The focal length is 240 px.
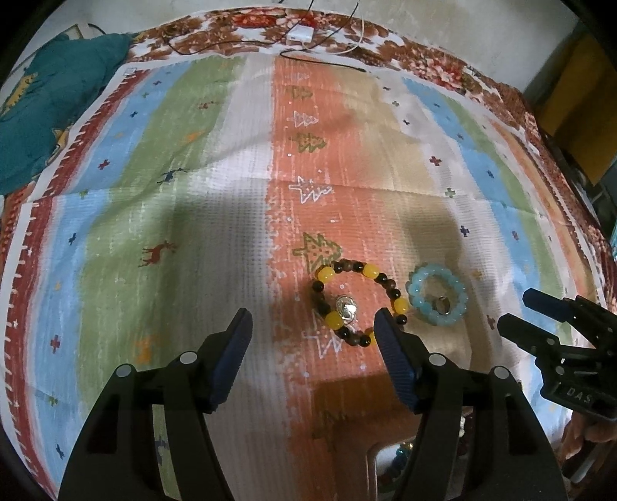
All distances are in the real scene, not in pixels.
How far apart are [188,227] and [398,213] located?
211mm

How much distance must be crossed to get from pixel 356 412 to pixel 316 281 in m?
0.112

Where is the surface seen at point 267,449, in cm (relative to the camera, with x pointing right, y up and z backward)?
(-3.2, -13.9, -12.5)

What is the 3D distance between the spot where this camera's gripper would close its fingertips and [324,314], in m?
0.053

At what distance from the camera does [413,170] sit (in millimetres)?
279

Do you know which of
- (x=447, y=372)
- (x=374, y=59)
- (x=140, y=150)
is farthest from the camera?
(x=374, y=59)

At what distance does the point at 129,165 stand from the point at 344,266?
0.899 ft

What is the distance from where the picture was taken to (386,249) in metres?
0.220

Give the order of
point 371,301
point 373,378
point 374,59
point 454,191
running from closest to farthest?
point 373,378
point 371,301
point 454,191
point 374,59

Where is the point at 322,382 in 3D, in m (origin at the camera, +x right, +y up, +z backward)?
(0.007, -0.094, -0.156)

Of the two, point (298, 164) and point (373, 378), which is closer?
point (373, 378)

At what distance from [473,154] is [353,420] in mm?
453

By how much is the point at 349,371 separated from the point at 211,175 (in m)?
0.215

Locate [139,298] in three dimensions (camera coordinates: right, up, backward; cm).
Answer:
(-14.1, -3.6, -15.3)

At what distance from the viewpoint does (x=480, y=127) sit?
17.52 inches

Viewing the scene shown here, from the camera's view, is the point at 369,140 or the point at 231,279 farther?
the point at 369,140

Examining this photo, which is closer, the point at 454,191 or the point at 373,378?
the point at 373,378

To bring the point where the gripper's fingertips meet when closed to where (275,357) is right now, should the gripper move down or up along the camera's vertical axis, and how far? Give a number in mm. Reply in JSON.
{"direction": "down", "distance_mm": 39}

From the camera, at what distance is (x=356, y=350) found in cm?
17.2

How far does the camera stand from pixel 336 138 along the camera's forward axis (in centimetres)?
27.4

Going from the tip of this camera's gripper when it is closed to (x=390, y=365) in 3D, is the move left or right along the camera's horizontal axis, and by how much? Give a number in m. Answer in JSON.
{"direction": "right", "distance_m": 0.033}

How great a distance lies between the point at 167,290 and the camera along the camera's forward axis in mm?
162

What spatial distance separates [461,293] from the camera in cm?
21.4

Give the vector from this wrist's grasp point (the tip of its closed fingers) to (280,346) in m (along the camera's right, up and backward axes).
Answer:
(-0.023, -0.032, -0.033)

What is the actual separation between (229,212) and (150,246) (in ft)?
0.262

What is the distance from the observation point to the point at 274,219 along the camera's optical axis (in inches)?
8.27

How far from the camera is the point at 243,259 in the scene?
0.619 feet
